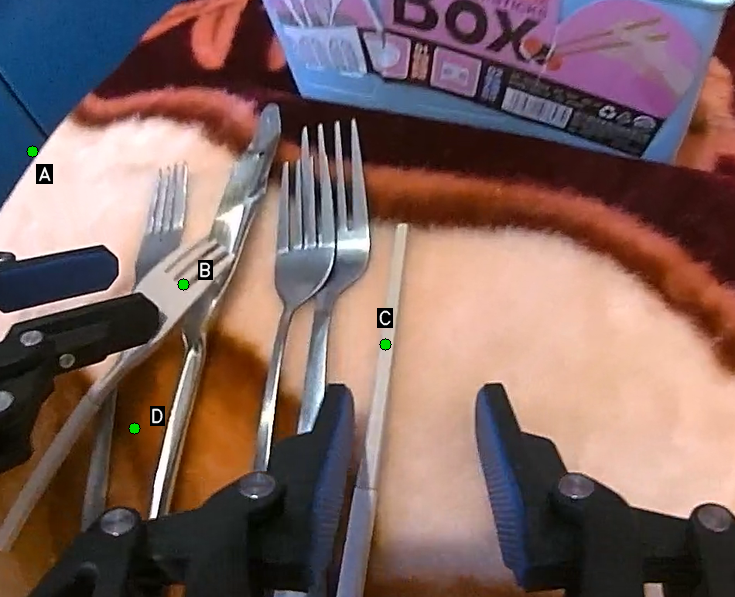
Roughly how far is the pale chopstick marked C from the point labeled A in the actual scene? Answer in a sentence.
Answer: distance from the pale chopstick marked C to the point labeled A is roughly 73.2 cm
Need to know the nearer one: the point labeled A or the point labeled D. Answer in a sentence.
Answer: Weighing the point labeled A against the point labeled D for camera distance, the nearer is the point labeled D.
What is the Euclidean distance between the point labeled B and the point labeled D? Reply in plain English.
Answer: Straight-line distance, the point labeled B to the point labeled D: 5.6 cm.
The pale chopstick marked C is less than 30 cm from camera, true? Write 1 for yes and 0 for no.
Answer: 1
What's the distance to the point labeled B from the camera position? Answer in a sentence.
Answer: The point labeled B has a depth from the camera of 16.3 cm.
